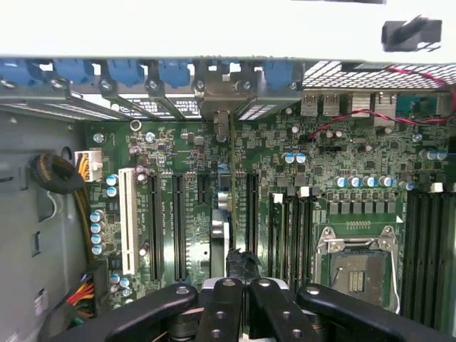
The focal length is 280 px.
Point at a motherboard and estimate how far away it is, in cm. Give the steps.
Pixel: (315, 206)
Edges: (90, 204), (406, 208)
Size in pixels = √((406 - 90)² + (208 - 204)²) = 316 px
Physical size ≈ 27.4 cm
Distance from the camera = focal length · physical size / size in pixels = 280 · 27.4 / 316 = 24.3 cm
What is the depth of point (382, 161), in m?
0.243
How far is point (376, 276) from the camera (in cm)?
25.1
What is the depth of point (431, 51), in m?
0.087
